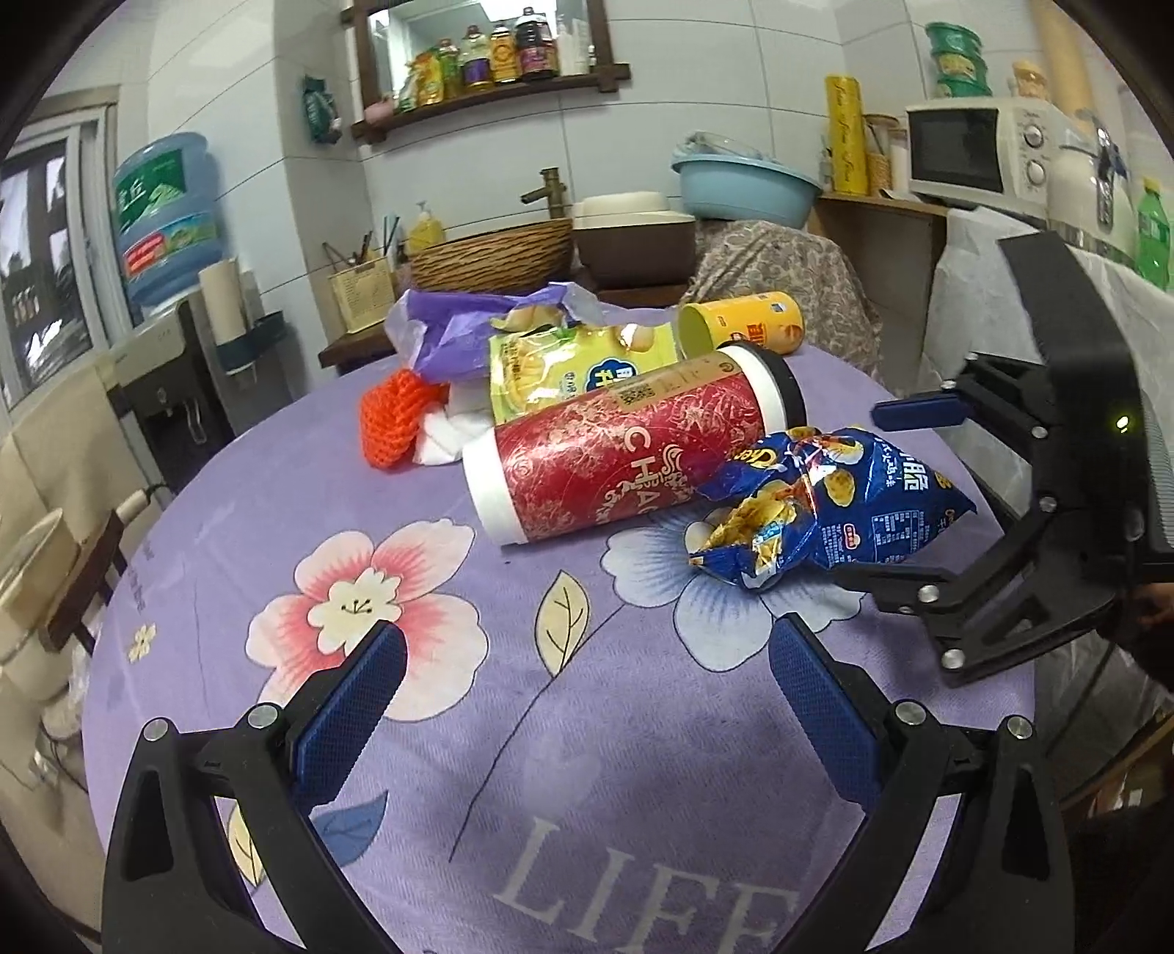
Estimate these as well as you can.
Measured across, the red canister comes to 6.8 cm.
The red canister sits 21.3 cm from the camera.
